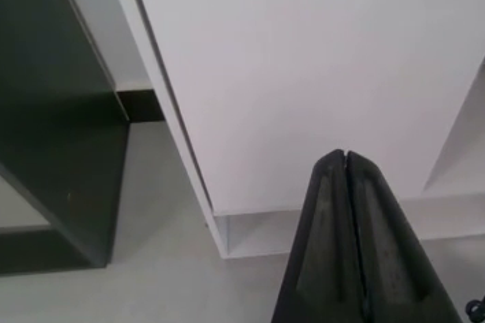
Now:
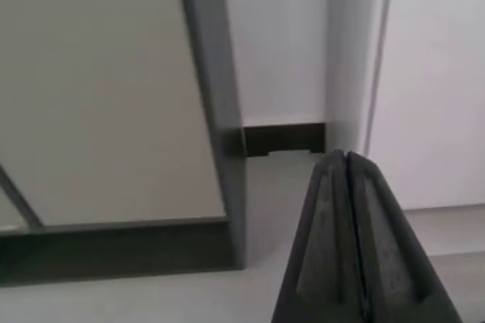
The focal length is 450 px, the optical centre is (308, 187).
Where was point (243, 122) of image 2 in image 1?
[115, 85]
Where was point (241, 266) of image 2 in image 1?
[104, 262]
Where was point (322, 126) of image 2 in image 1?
hidden
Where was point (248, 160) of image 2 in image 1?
[131, 128]
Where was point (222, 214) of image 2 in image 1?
[41, 222]
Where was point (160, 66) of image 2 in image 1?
out of view
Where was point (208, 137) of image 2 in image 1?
out of view
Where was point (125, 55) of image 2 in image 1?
out of view
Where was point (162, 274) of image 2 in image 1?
[8, 275]
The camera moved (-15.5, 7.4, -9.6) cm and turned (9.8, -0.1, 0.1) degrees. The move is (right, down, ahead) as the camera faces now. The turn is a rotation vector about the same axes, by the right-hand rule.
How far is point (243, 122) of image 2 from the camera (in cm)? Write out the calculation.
Same point in image 1: (115, 85)
Lens distortion: small
Without the rotation = (115, 85) rotated by (-9.8, 0.1, -0.1) degrees = (120, 164)
Disparity in x = 120 - 243 = -123 px
Pixels from centre = 120 - 308 = -188 px
Depth = (focal length × move right - pixels from centre × move ahead) / disparity = (450 × (-15.5) - (-188) × (-9.6)) / (-123) = (-6975 - 1804.8) / (-123) = -8779.8 / (-123) = 71.4 cm
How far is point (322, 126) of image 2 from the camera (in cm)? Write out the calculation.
Same point in image 1: hidden, so can't triangulate
Depth by eye ≈ 73.1 cm
